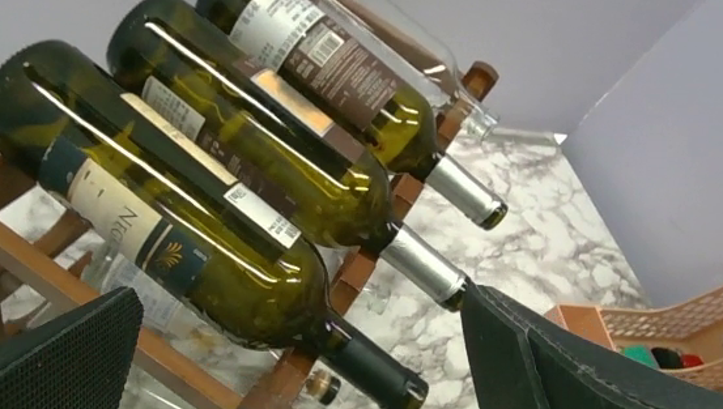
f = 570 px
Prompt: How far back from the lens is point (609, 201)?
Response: 40.2 inches.

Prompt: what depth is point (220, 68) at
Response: 14.0 inches.

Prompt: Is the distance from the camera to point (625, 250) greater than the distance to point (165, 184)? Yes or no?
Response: Yes.

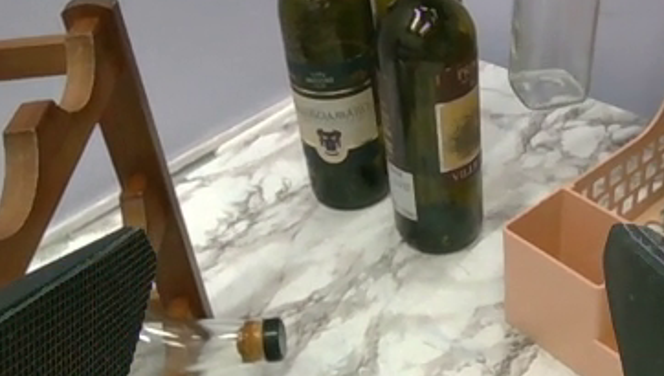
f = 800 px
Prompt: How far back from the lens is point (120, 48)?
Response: 18.5 inches.

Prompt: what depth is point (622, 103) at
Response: 32.6 inches.

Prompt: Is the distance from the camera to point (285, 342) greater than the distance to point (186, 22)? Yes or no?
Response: No.

